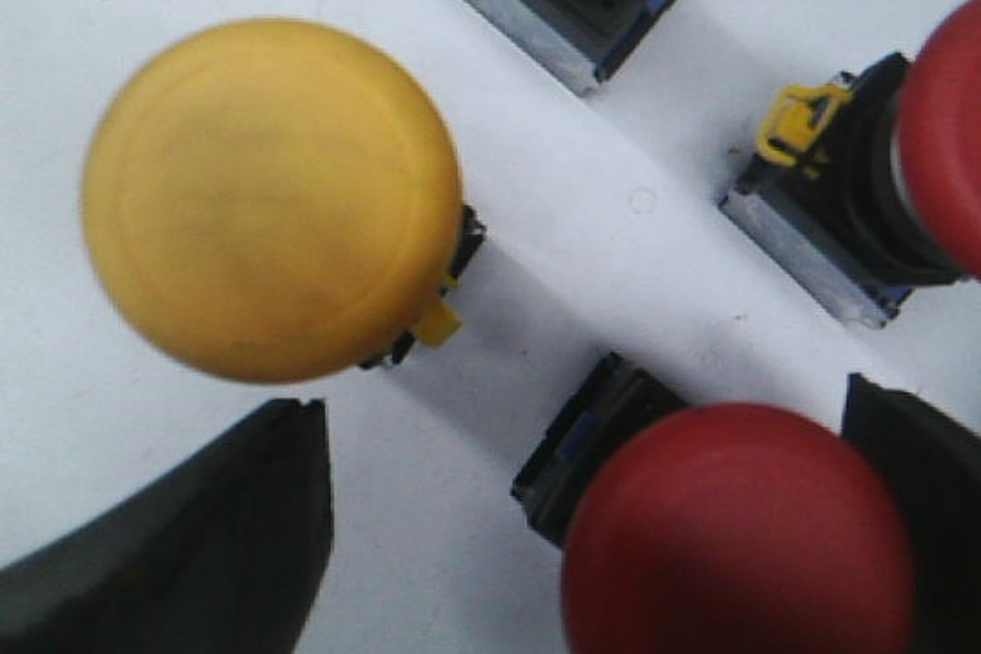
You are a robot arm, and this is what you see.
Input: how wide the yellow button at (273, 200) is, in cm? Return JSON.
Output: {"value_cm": 3.7}
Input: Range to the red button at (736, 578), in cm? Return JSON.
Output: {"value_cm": 9.4}
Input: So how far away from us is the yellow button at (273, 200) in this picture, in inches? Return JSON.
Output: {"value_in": 3.6}
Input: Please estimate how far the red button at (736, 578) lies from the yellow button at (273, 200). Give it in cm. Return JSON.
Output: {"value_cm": 6.2}
